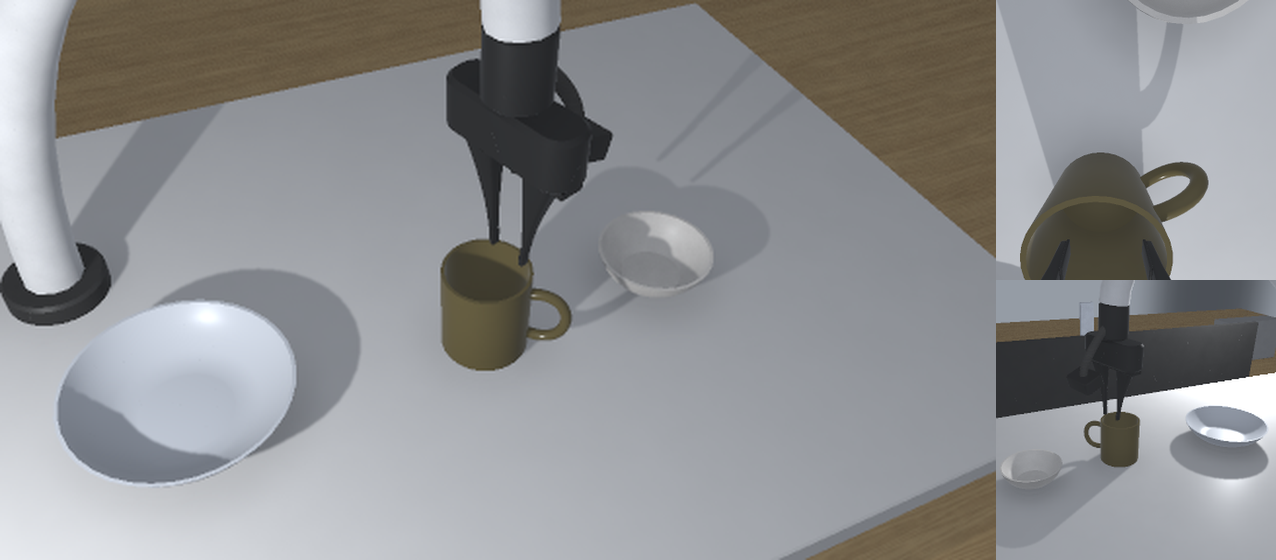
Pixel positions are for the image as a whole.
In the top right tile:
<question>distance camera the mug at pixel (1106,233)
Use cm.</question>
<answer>The depth is 17.8 centimeters.</answer>
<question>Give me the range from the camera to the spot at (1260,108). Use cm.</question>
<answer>Somewhere near 18.5 centimeters.</answer>
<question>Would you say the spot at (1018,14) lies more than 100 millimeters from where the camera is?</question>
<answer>yes</answer>
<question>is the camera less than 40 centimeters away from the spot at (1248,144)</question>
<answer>yes</answer>
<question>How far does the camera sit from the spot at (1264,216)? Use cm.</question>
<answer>It's roughly 20.4 centimeters from the lens.</answer>
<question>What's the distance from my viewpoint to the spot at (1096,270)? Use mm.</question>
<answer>About 134 millimeters.</answer>
